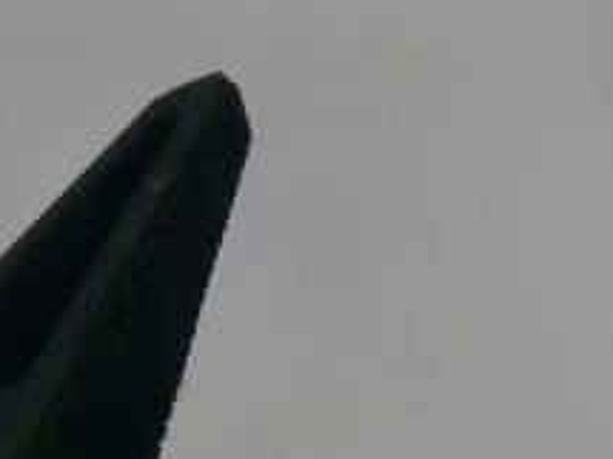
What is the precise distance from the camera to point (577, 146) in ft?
0.996

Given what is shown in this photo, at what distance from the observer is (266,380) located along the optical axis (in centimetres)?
26.0

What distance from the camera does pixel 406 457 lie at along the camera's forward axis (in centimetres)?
23.8

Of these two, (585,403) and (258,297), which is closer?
(585,403)

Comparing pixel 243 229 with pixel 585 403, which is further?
pixel 243 229

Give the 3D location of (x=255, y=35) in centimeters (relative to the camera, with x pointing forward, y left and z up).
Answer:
(36.4, 1.8, 7.4)

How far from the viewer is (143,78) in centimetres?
35.2

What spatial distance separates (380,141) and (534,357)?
0.326 ft

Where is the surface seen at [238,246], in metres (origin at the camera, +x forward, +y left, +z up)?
(0.292, 0.019, -0.005)

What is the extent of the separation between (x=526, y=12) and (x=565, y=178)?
9.4 cm

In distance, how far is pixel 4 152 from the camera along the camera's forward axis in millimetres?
333

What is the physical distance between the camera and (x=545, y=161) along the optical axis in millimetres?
301

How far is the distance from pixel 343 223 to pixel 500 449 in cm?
9.0

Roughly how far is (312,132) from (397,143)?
1.18 inches

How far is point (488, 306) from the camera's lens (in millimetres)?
265

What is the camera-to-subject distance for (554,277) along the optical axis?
10.59 inches

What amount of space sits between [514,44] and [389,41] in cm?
4.8

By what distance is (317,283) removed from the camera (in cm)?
27.9

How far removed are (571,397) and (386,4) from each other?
18.9 cm

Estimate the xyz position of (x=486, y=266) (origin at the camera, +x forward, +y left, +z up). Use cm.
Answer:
(27.5, -5.4, -1.1)

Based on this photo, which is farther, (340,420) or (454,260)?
(454,260)
